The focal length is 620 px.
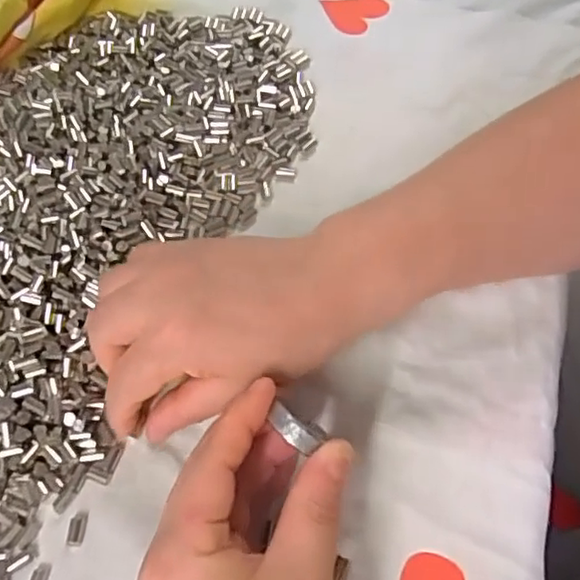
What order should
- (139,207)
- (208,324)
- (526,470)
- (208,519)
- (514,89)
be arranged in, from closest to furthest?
(208,519) → (208,324) → (526,470) → (139,207) → (514,89)

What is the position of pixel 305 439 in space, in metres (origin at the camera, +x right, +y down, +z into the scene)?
(0.005, 0.055, 0.239)

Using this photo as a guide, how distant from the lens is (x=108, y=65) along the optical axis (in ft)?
1.250

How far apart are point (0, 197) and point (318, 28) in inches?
9.25

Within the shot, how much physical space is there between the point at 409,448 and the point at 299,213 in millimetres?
136

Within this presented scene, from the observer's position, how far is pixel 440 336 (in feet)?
1.034

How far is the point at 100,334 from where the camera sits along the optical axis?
10.72 inches

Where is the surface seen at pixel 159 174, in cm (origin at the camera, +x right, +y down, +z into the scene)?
(-7.6, -6.8, 35.0)

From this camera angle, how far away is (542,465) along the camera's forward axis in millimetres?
289

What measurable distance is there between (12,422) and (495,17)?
0.378 metres

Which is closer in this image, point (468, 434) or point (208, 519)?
point (208, 519)

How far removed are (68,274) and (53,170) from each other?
0.067 m

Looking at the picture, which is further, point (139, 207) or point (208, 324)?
point (139, 207)

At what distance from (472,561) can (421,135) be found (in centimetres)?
22.6

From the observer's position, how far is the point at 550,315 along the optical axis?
1.036ft

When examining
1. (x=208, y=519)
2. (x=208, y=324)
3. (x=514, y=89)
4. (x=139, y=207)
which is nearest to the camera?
(x=208, y=519)

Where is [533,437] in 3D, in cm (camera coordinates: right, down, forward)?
(10.9, 6.5, 29.3)

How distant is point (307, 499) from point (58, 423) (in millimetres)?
131

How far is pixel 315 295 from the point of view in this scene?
260 mm

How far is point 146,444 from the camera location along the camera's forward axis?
297mm

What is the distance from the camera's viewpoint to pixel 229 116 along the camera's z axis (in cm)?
37.2

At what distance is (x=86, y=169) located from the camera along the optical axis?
34.6 centimetres

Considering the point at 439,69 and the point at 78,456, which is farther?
the point at 439,69
